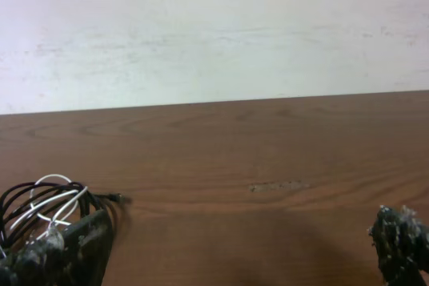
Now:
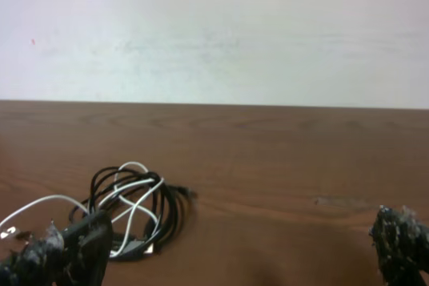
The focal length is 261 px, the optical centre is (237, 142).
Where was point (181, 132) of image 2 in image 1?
[112, 138]
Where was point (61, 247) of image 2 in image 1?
on the gripper
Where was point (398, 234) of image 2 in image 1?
on the gripper
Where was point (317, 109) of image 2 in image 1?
[251, 102]
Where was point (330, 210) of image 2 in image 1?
[266, 195]
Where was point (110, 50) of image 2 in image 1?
[19, 54]
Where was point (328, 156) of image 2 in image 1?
[263, 145]
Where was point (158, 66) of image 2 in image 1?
[80, 70]
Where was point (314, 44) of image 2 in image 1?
[240, 39]
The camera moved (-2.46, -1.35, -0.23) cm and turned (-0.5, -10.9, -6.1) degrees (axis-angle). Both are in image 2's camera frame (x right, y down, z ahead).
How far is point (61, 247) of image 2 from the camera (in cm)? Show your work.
Match in image 1: it moves with the camera, so can't triangulate
Depth by eye ≈ 6.9 cm
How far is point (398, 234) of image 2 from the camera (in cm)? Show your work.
Match in image 1: it moves with the camera, so can't triangulate
Depth by eye ≈ 8.1 cm
